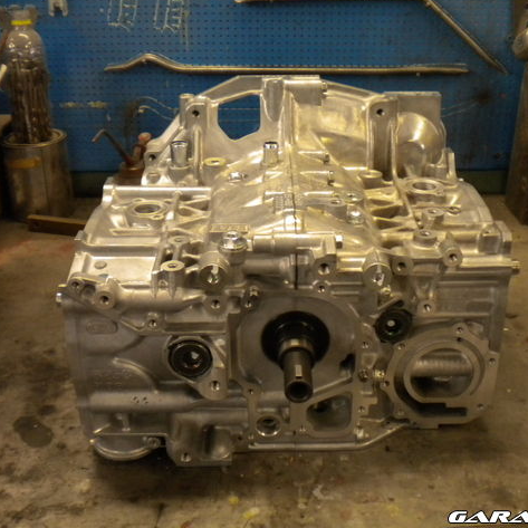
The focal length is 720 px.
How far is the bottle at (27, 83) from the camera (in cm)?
122.1
